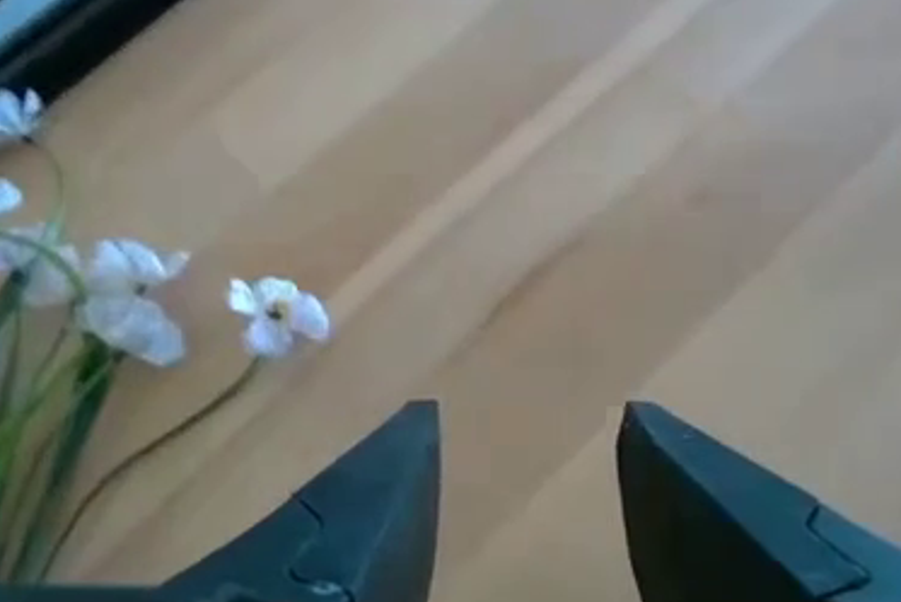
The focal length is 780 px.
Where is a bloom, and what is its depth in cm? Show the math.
Location: (283, 310)
Edges: (249, 322), (314, 296)
Apparent size = sqrt((314 - 249)^2 + (322 - 296)^2) = 70 px
Physical size ≈ 2.3 cm
Depth = focal length * physical size / apparent size = 780 * 2.3 / 70 = 25.6 cm
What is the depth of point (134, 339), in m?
0.250
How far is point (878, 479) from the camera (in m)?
0.223
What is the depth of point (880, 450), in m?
0.226
